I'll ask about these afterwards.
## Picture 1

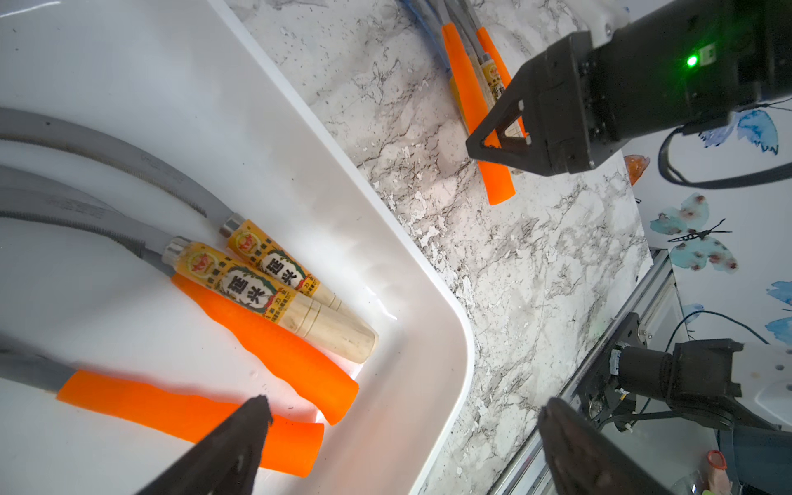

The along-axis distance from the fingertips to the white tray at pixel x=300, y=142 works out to 0.12 m.
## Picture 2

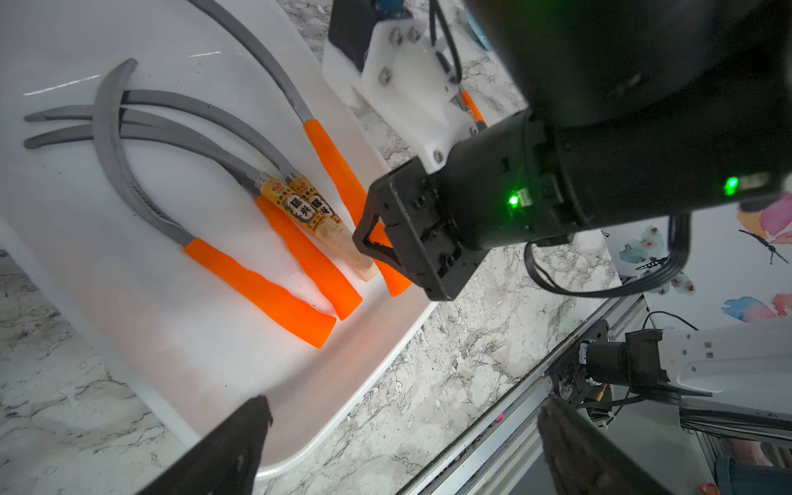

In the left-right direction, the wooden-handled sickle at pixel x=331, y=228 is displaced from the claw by 0.07 m left.
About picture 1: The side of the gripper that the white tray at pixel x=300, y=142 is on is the left.
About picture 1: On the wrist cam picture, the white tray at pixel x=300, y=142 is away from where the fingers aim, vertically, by 0.07 m up.
